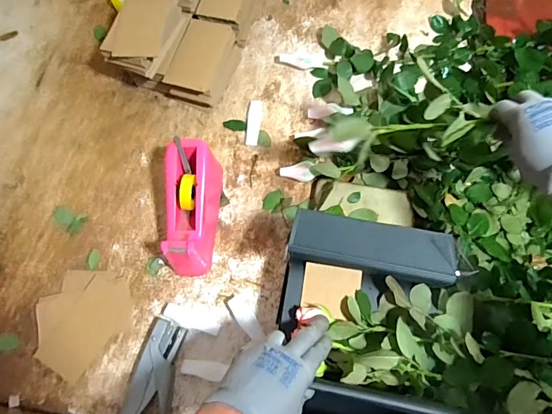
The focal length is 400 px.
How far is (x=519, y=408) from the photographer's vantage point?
460mm

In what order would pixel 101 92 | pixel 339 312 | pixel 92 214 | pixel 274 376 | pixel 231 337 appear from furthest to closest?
pixel 101 92 > pixel 92 214 > pixel 231 337 > pixel 339 312 > pixel 274 376

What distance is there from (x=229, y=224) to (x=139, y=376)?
0.26 m

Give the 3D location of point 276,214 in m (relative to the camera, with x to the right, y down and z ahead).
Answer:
(0.002, 0.011, 0.691)

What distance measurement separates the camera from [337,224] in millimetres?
528

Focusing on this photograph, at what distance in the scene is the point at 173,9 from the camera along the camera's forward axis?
2.265ft

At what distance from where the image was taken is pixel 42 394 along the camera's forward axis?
0.61 m

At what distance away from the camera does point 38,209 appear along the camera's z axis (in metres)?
0.70

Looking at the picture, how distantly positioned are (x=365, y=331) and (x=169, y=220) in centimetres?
32.7

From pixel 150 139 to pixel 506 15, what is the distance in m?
0.79

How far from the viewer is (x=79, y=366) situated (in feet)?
2.00

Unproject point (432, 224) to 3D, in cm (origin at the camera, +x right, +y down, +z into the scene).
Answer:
(26.6, 2.8, 66.8)

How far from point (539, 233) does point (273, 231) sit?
0.45m

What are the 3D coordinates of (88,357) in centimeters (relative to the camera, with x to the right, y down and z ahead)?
(-27.6, 22.0, 61.5)

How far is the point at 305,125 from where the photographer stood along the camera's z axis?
747 mm

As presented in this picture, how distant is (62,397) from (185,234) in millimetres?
286

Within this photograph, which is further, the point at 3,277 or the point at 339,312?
the point at 3,277

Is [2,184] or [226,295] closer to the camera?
[226,295]

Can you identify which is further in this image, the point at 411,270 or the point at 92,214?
the point at 92,214

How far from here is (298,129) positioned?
745 mm

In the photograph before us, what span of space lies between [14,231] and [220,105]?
0.41 m

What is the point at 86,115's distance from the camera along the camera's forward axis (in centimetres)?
76.5

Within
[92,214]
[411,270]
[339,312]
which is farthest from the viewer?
[92,214]
